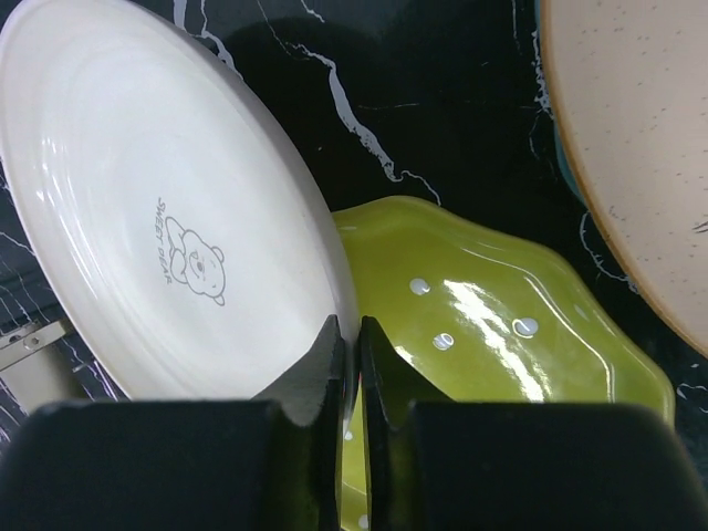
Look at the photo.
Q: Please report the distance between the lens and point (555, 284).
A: around 13.9 cm
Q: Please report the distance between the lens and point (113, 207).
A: around 19.9 cm
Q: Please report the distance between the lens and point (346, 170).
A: around 17.5 cm
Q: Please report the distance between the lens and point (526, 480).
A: around 3.0 cm
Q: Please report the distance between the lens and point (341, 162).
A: around 17.5 cm
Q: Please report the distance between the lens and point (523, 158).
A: around 14.4 cm
